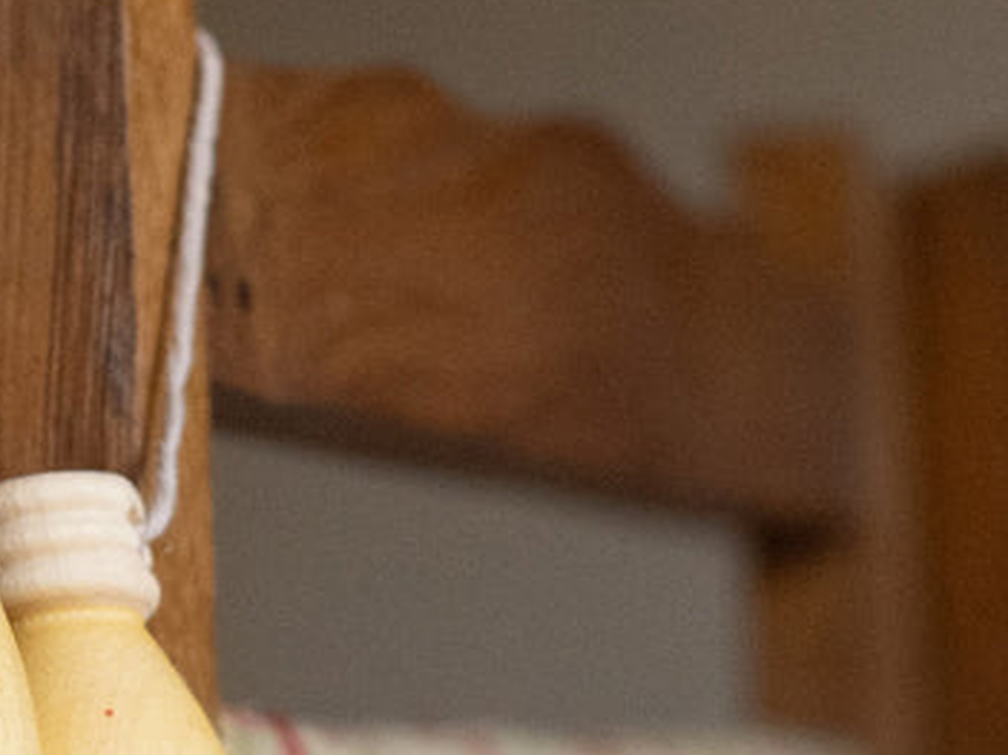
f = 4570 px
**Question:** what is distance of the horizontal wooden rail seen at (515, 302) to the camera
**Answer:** It's about 50 cm away.

